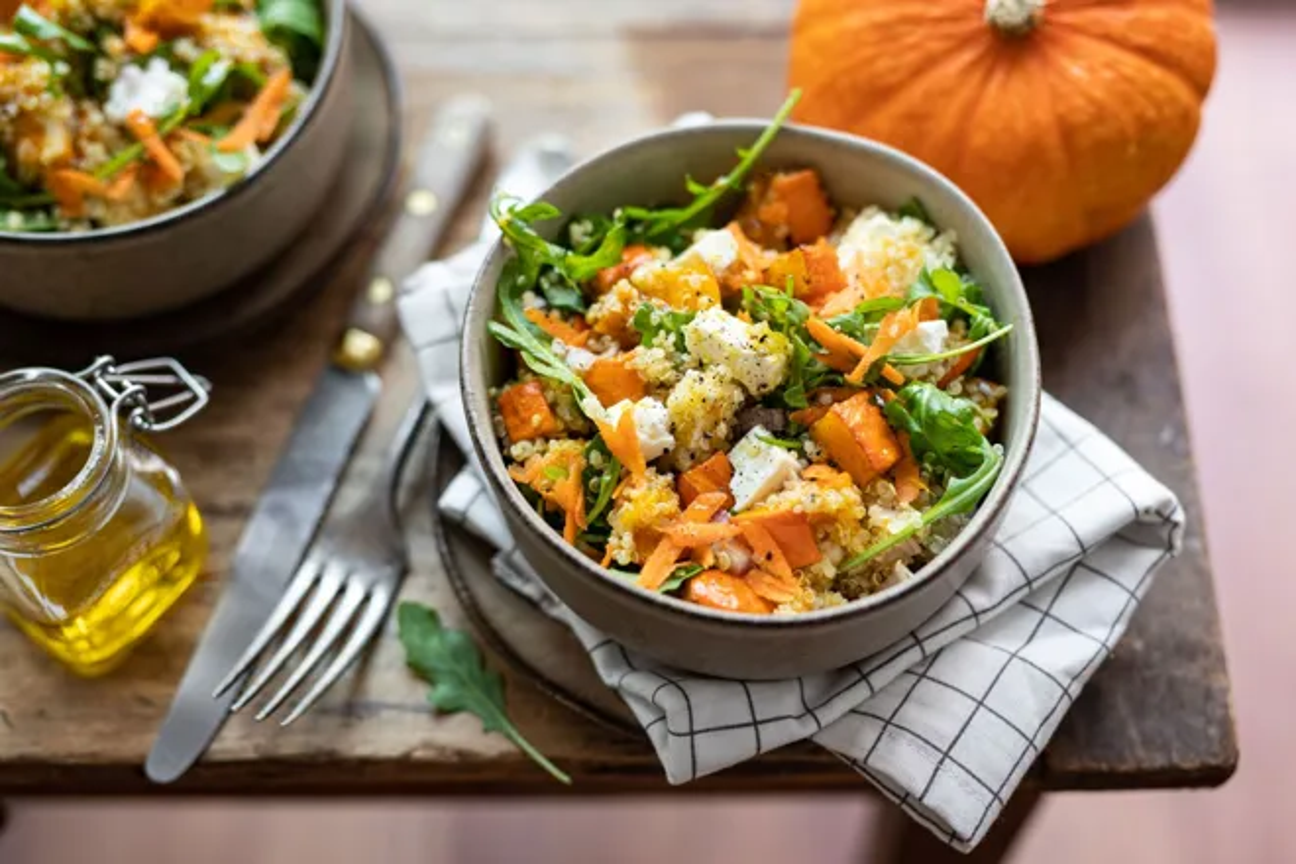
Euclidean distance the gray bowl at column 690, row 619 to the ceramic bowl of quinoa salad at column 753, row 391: 7 cm
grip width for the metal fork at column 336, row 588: 3 cm
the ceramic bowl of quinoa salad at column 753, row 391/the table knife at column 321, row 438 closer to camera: the ceramic bowl of quinoa salad
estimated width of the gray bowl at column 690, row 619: 15 cm
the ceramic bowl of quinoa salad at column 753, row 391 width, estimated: 15 cm
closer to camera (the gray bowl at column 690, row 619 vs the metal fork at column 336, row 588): the gray bowl
